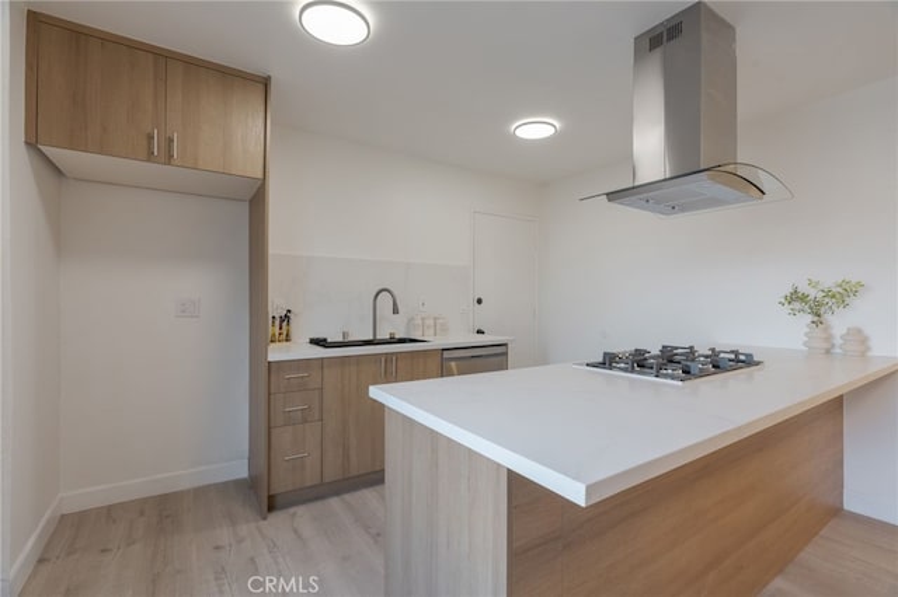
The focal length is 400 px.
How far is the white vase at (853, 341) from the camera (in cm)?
218.8
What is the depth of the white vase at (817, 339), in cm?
230.3
